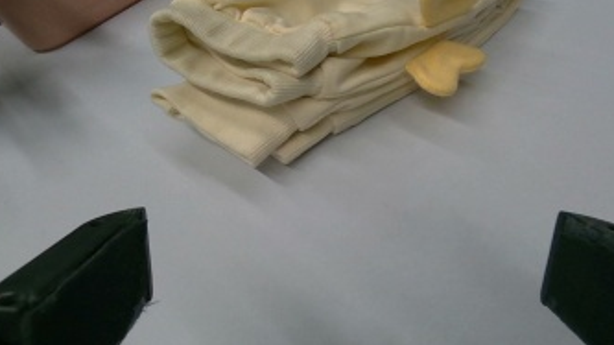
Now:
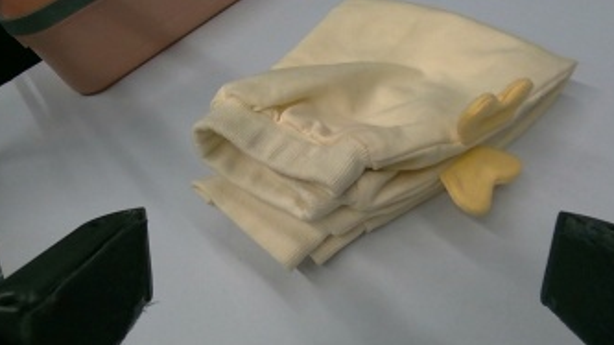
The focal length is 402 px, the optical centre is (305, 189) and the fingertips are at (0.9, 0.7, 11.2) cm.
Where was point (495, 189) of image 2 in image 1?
[460, 78]
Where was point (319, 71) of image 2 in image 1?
out of view
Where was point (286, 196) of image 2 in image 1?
[249, 86]
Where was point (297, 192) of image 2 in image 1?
[260, 78]
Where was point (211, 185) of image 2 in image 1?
[172, 91]
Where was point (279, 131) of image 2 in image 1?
[241, 26]
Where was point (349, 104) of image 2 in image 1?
[312, 11]
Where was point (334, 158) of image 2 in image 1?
[296, 38]
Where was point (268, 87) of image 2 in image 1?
out of view
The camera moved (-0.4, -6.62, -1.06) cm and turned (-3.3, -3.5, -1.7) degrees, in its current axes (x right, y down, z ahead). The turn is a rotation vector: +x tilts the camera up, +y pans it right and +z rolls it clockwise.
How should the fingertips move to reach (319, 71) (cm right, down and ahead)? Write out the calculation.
Same point in image 1: out of view, so can't triangulate
Depth by eye ≈ 23.4 cm
Right of the camera = (x - centre x) × depth / focal length = (319 - 305) × 23.4 / 402 = 0.8 cm
Down from the camera = (y - centre y) × depth / focal length = (71 - 189) × 23.4 / 402 = -6.9 cm
Offset = (right, down, depth) - fingertips = (0.8, -6.9, 23.4) - (0.9, 0.7, 11.2) = (-0.1, -7.6, 12.2) cm
If I closed now, would that point be between the fingertips? no
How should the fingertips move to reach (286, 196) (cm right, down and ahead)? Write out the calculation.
Same point in image 1: (249, 86)
Lens distortion: small
Corrected for the turn = (249, 86) rotated by (3.3, 3.5, 1.7) degrees = (277, 60)
Disparity in y = 60 - 196 = -136 px
Pixels from centre = 60 - 189 = -129 px
Depth = (focal length × move down - pixels from centre × move ahead) / disparity = (402 × (-6.62) - (-129) × (-1.06)) / (-136) = (-2661.24 - 136.74) / (-136) = -2797.98 / (-136) = 20.6 cm
Right of the camera = (x - centre x) × depth / focal length = (286 - 305) × 20.6 / 402 = -1.0 cm
Down from the camera = (y - centre y) × depth / focal length = (196 - 189) × 20.6 / 402 = 0.4 cm
Offset = (right, down, depth) - fingertips = (-1.0, 0.4, 20.6) - (0.9, 0.7, 11.2) = (-1.9, -0.3, 9.4) cm
If I closed now, would that point be between the fingertips? no
